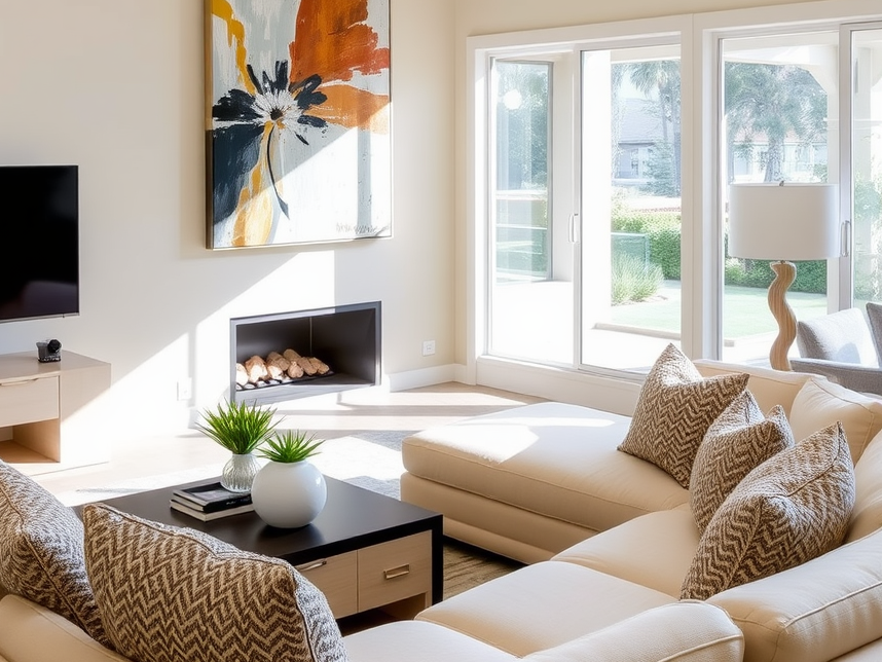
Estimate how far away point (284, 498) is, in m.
3.354
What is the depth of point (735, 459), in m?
2.990
